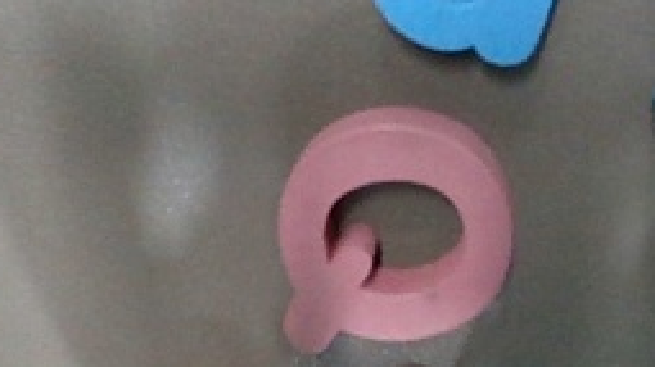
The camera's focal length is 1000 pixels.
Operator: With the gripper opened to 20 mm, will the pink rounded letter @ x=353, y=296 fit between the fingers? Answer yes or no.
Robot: no
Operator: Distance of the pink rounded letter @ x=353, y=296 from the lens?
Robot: approx. 5.4 in
